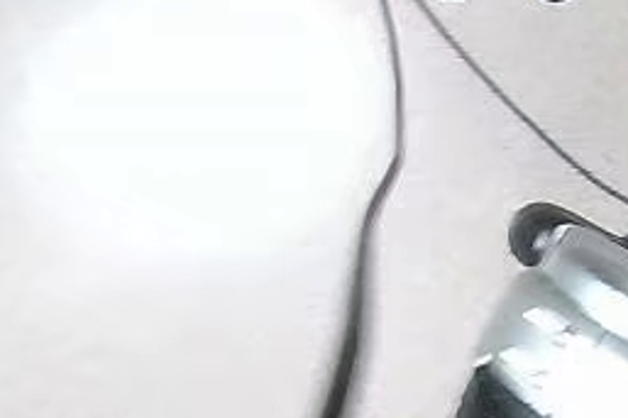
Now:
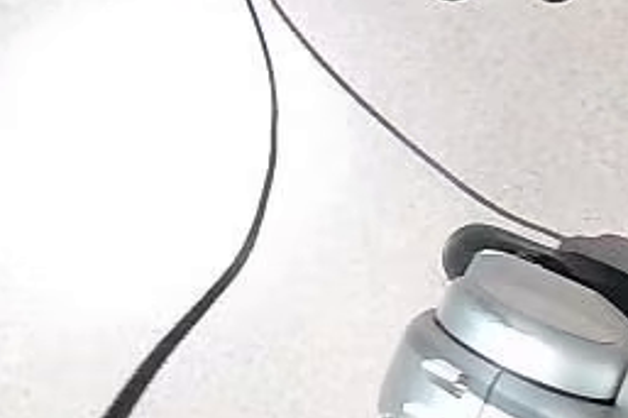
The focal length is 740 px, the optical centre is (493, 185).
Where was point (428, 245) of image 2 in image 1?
[494, 218]
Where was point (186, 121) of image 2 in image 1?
[275, 69]
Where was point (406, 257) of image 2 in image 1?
[471, 228]
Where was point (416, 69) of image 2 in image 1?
[502, 44]
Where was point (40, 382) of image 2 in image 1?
[107, 304]
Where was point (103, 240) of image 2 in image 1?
[183, 175]
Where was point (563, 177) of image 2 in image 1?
out of view
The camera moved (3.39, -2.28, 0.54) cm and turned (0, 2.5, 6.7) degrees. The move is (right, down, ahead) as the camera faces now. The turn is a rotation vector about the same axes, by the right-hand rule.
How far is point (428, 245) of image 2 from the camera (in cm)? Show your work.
Match in image 1: (494, 218)
Lens distortion: small
Corrected for the turn = (494, 218) rotated by (0, -2.5, -6.7) degrees = (466, 220)
Shift in x = 466 - 428 = 38 px
Pixels from centre = 466 - 493 = -27 px
Depth = (focal length × move right - pixels from centre × move ahead) / shift = (740 × 3.39 - (-27) × 0.54) / 38 = (2508.6 - (-14.58)) / 38 = 2523.18 / 38 = 66.4 cm
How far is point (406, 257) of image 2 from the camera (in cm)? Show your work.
Match in image 1: (471, 228)
Lens distortion: small
Corrected for the turn = (471, 228) rotated by (0, -2.5, -6.7) degrees = (444, 232)
Shift in x = 444 - 406 = 38 px
Pixels from centre = 444 - 493 = -49 px
Depth = (focal length × move right - pixels from centre × move ahead) / shift = (740 × 3.39 - (-49) × 0.54) / 38 = (2508.6 - (-26.46)) / 38 = 2535.06 / 38 = 66.7 cm
